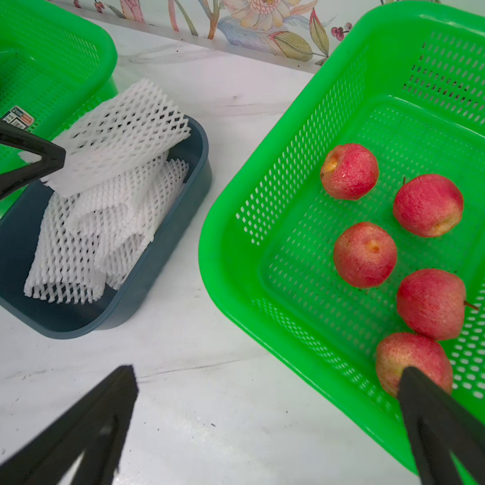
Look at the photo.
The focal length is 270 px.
The bare red apple near (365, 248) within 33 cm of the fingers' ends? Reply YES or NO.

YES

